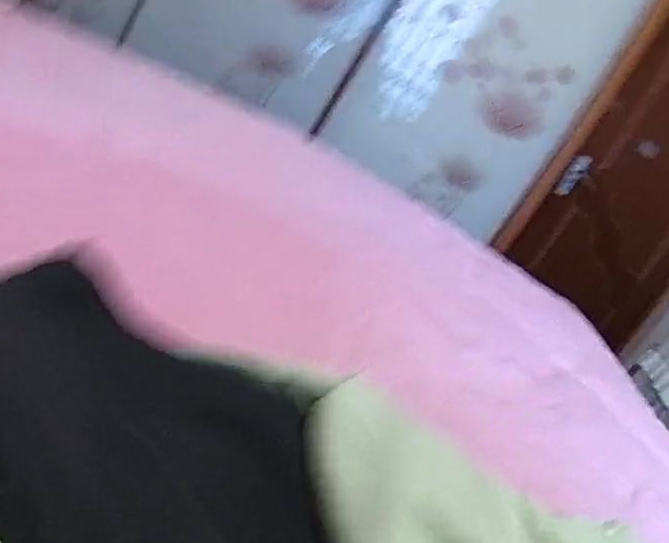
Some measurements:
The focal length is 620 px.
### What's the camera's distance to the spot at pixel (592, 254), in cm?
Its depth is about 271.7 cm.

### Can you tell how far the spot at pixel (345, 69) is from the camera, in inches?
Looks like 75.7 in.

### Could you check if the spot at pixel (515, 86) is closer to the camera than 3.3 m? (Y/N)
Y

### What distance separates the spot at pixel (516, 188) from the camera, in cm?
I'd say 204.2 cm.

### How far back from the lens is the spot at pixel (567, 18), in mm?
Looks like 1854 mm.

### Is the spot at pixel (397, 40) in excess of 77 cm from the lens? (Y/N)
Y

